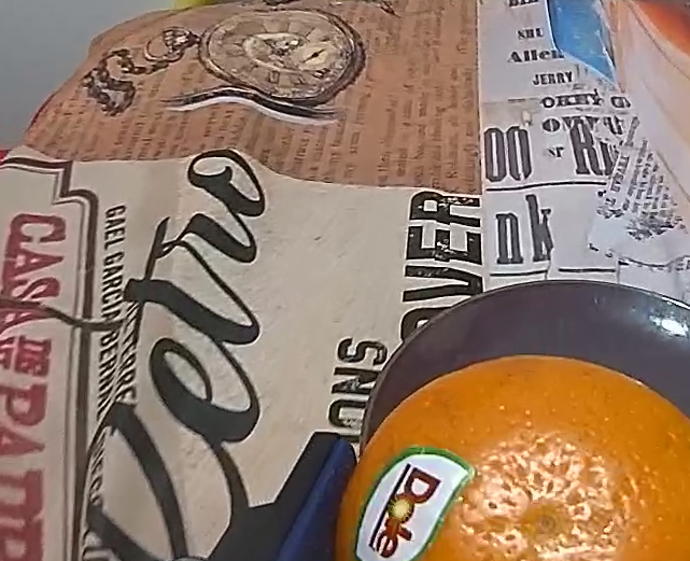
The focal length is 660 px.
Which is further off, point (543, 39) or point (423, 221)?
point (543, 39)

what depth is point (144, 383) at
(in centimeters) Roughly is fine. Digits only.
29

What distance is point (326, 345) from the camera at in centimeters? Roughly is fine. Digits only.
31

depth from camera for point (192, 121)
(in centimeters) Roughly is fine. Digits only.
43

